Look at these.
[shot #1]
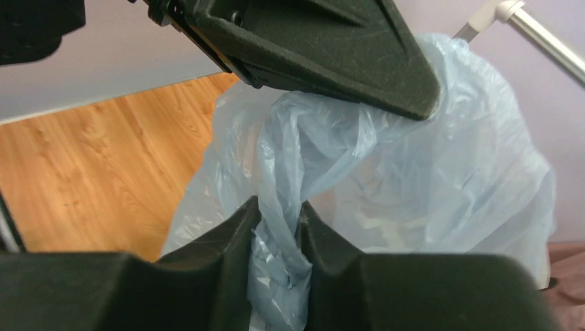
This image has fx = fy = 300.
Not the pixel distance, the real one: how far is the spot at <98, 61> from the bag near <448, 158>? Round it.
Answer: About 74 cm
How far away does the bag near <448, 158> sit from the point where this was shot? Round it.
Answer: About 12 cm
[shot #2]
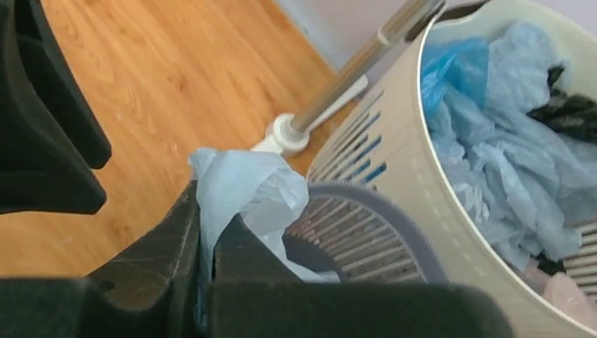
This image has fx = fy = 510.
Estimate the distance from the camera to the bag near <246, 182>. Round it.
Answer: About 13 cm
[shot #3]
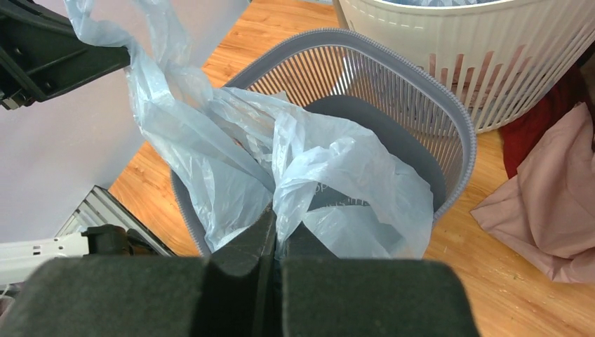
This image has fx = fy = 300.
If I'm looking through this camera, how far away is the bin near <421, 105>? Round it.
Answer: About 29 cm
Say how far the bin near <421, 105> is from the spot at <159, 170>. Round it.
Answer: About 65 cm
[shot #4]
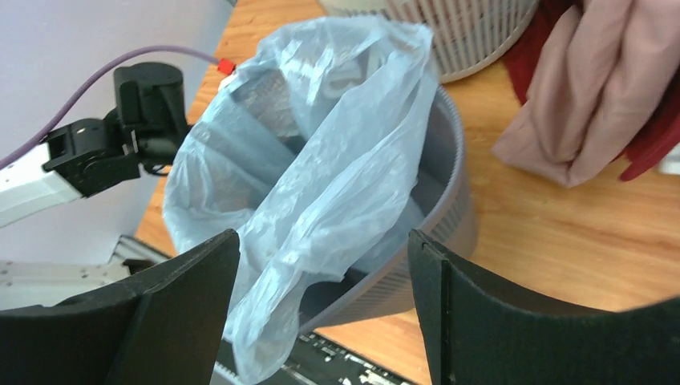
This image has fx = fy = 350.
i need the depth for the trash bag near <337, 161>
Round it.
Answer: About 23 cm
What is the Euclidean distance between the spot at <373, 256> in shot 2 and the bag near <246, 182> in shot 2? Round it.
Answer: About 31 cm
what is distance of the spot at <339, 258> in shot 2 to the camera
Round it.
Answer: About 45 cm
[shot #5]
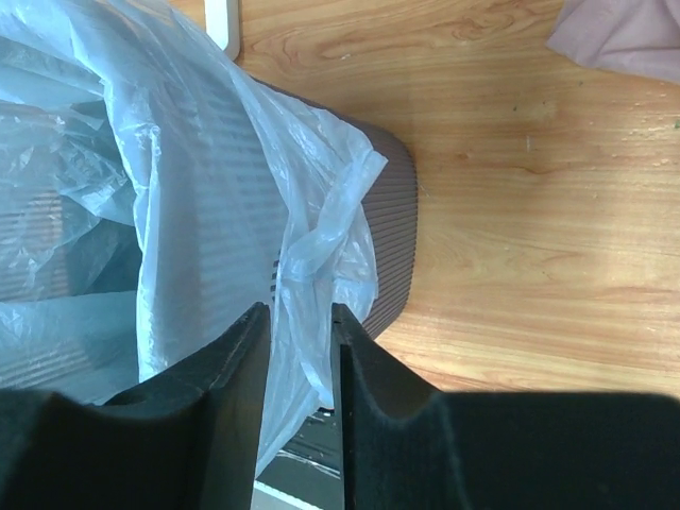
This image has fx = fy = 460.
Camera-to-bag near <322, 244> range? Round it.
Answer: About 18 cm
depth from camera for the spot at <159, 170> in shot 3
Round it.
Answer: About 74 cm
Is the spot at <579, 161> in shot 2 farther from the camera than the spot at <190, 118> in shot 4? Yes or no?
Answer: No
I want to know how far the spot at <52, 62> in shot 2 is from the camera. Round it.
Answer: About 16 cm
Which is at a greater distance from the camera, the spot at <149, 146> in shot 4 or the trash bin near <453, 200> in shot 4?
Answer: The spot at <149, 146> in shot 4
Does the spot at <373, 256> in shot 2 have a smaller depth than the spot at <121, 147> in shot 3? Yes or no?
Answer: Yes
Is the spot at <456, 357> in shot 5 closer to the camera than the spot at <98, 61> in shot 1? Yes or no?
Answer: Yes
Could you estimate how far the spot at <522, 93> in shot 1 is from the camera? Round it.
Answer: About 52 cm
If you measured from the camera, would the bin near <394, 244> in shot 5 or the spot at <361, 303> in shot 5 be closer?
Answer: The spot at <361, 303> in shot 5
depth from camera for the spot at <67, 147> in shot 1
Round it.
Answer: About 60 cm
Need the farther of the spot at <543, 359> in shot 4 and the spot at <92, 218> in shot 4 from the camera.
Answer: The spot at <92, 218> in shot 4
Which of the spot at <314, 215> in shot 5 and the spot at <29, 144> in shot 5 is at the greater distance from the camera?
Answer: The spot at <29, 144> in shot 5
